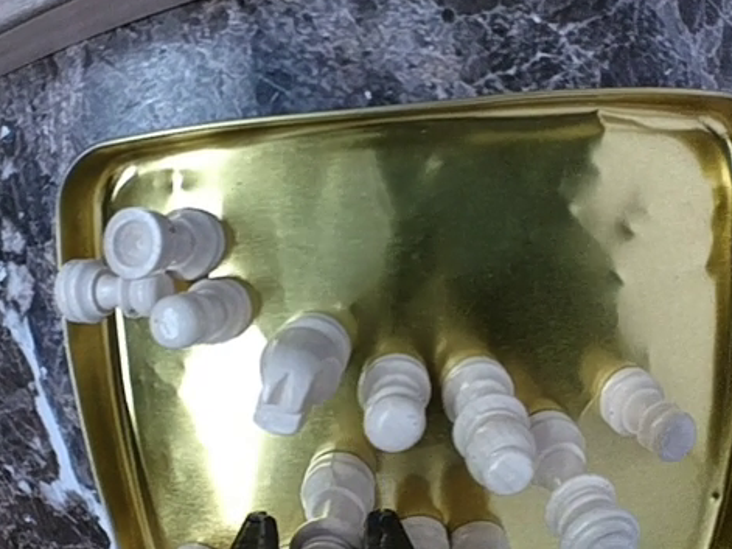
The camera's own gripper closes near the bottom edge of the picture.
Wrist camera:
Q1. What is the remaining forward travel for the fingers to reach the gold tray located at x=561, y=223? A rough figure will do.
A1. The gripper's remaining advance to be level with the gold tray located at x=561, y=223 is 4cm.

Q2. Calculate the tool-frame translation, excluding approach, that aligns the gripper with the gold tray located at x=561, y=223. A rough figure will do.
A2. The sideways and vertical offset from the gripper's axis to the gold tray located at x=561, y=223 is 6cm to the right and 5cm up.

